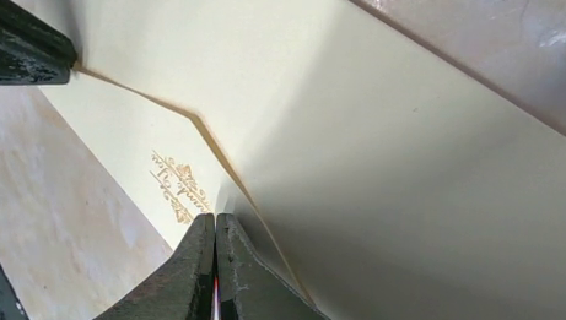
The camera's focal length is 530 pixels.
what is distance of pixel 383,103 to the camera

4.0in.

From where the camera stands, is pixel 7,261 or pixel 321,269 closer?

Pixel 321,269.

What's the depth of pixel 281,123 in this frame?

4.8in.

camera to pixel 289,53 distance pls

4.5in.

Work out how far pixel 244,0 is from the camera's viewpoint.

4.7in.

Estimate depth: pixel 230,42.

5.0in.

